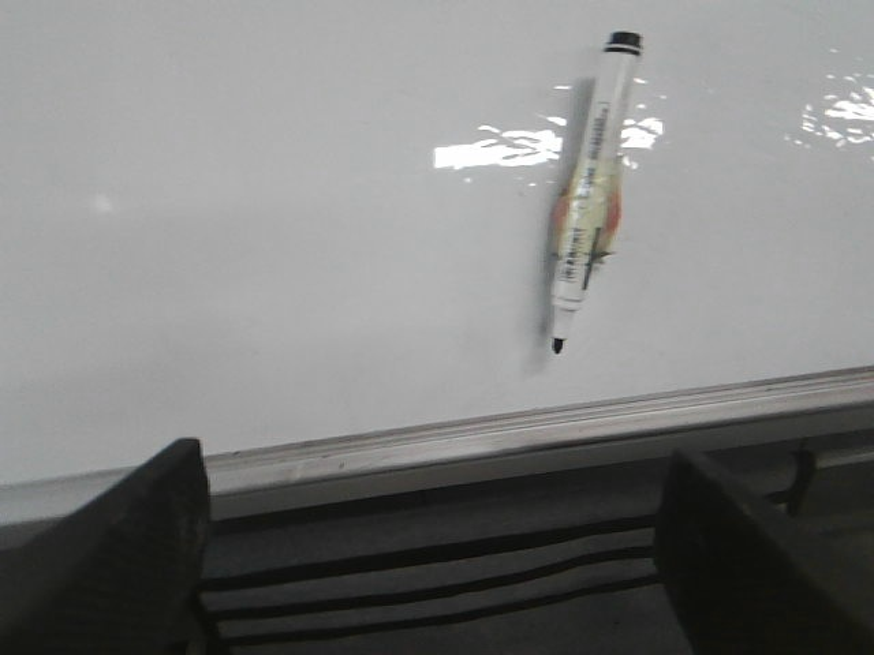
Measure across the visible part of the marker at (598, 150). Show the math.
Real span ≈ 13.8 cm
Edges: (556, 352), (623, 32)
Apparent span = √((623 − 556)² + (352 − 32)²) = 327 px
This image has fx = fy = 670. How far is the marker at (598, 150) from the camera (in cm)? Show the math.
Distance = focal length × real span ÷ apparent span = 670 × 13.8 ÷ 327 = 28.3 cm
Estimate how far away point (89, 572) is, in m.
0.076
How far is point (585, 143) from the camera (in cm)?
28.9
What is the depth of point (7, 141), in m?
0.293
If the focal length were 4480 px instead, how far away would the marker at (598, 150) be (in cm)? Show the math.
Distance = focal length × real span ÷ apparent span = 4480 × 13.8 ÷ 327 = 189.1 cm
